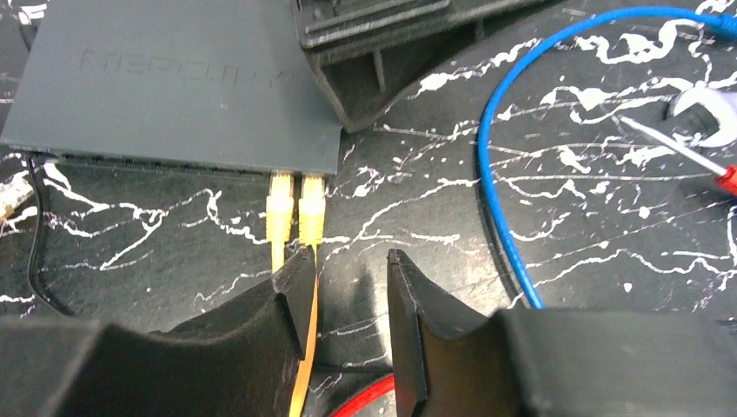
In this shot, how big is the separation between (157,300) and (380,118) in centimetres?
15.5

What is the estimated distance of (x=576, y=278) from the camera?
0.213 m

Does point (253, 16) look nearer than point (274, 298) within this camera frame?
No

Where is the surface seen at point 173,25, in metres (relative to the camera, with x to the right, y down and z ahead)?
(-0.104, -0.099, 0.198)

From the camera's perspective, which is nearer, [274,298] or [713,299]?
[274,298]

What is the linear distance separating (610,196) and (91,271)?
292 mm

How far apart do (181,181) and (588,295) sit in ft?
0.770

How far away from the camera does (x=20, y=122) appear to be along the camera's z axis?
0.177 m

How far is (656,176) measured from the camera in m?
0.235

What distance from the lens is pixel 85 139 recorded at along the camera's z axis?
0.585 ft

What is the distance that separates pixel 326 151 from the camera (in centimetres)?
19.0

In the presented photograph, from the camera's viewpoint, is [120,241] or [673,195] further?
[673,195]

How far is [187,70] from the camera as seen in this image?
0.192 metres

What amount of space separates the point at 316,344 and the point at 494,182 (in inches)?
5.33

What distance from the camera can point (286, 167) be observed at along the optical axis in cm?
18.8

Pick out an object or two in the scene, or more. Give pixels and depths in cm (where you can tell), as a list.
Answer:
- screwdriver (727, 179)
- switch (174, 87): 18.9 cm

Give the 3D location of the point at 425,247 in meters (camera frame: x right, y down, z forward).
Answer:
(0.031, 0.019, 0.208)

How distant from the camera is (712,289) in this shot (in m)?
0.219
